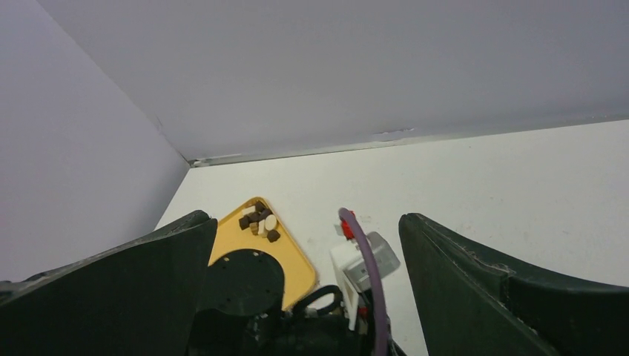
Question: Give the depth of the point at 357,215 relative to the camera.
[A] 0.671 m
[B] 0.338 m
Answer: A

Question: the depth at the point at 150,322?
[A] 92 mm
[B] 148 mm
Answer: A

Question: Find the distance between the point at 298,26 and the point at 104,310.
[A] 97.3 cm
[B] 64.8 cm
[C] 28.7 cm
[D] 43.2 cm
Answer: B

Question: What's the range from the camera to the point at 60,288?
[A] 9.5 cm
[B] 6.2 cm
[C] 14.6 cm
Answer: B

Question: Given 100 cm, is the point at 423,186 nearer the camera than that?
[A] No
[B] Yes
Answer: B

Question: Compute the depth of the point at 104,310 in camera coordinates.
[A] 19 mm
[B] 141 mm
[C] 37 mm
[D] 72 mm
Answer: D

